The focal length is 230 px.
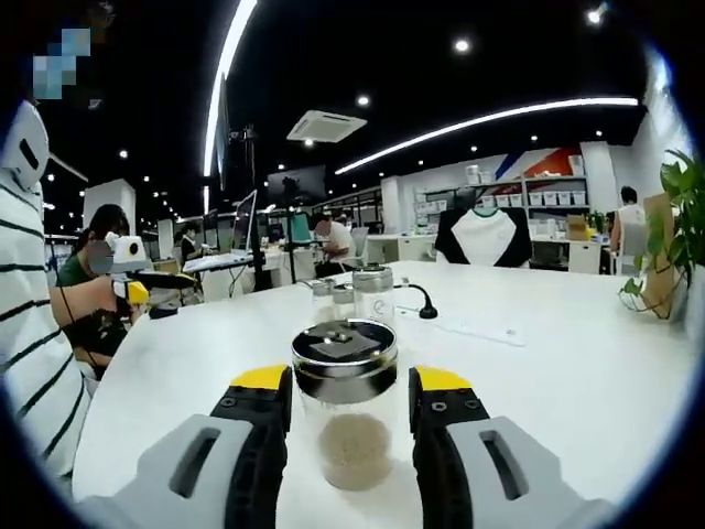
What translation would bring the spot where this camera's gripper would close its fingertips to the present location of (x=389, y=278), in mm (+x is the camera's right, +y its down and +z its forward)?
(39, -37, 167)

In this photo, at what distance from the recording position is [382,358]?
9.7 cm

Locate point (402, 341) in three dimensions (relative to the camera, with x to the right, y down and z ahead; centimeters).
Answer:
(8.2, 12.1, 34.3)

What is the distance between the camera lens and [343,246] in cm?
256.5

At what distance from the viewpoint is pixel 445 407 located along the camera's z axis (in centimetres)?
6.8

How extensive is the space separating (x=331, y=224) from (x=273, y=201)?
70.2 cm

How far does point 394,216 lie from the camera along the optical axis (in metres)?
5.508

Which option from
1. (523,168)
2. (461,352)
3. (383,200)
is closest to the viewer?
(461,352)

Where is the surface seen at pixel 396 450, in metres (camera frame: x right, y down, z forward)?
(0.038, 0.153, 0.143)

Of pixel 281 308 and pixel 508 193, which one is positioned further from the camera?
pixel 508 193

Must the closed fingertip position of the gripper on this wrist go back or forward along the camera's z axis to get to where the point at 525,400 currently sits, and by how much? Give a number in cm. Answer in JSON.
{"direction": "forward", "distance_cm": 2.7}

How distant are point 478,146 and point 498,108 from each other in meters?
1.670

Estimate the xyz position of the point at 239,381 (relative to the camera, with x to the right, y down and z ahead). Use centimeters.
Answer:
(-4.5, 4.8, 7.8)

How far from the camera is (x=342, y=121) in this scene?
2.802 metres

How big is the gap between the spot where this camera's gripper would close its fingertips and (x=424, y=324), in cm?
29.6

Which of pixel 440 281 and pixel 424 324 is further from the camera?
pixel 440 281

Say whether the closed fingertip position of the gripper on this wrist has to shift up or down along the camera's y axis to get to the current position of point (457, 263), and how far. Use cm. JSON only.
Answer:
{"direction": "up", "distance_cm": 5.5}

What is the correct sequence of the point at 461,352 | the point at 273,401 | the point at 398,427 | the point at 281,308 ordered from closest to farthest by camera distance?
the point at 273,401 → the point at 398,427 → the point at 461,352 → the point at 281,308

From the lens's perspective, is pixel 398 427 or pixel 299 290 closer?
pixel 398 427

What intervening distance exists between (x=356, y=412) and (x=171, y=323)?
57.3 cm

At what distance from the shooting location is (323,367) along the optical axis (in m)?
0.090

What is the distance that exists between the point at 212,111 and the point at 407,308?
2850 mm

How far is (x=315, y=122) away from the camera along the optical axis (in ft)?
8.990

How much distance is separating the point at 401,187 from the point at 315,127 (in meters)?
3.251

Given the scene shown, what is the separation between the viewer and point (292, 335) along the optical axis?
1.298 ft

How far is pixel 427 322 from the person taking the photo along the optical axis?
0.402 meters

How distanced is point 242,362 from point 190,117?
11.305 feet
